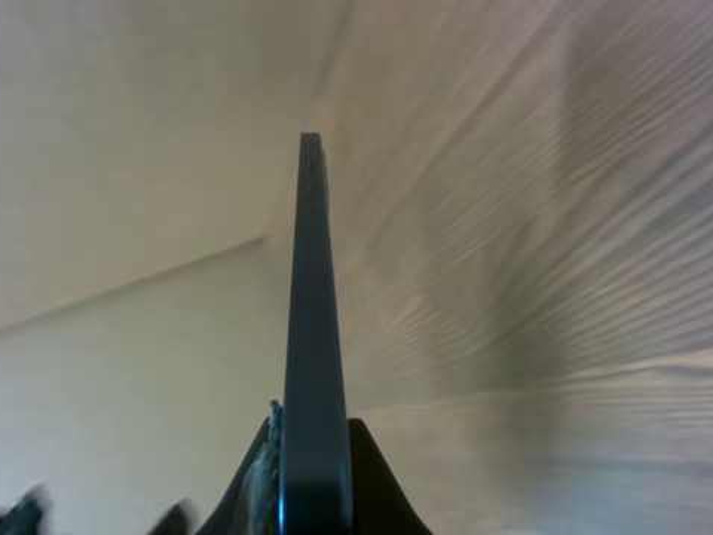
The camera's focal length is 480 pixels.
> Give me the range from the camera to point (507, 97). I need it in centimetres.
Approx. 33.0cm
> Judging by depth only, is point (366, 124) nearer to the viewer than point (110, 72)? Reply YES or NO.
NO
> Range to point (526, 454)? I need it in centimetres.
Approx. 47.4cm
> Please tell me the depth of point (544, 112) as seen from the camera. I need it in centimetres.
Approx. 31.2cm
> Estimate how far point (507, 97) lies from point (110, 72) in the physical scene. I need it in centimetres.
Approx. 29.8cm
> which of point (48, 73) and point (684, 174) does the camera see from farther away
Point (48, 73)
